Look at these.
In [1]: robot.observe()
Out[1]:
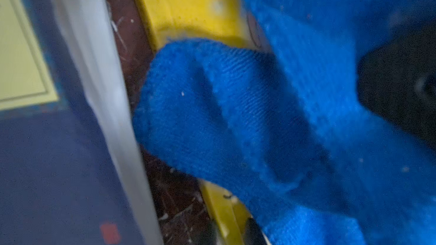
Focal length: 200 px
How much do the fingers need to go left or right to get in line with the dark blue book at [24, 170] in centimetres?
6.8 to the left
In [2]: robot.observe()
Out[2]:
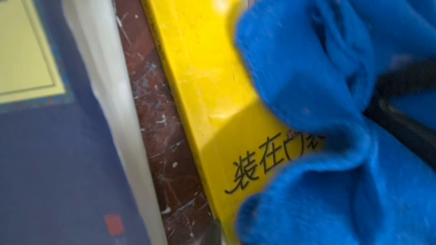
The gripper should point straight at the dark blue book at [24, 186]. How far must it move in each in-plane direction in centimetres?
7.0 to the left, 3.8 up
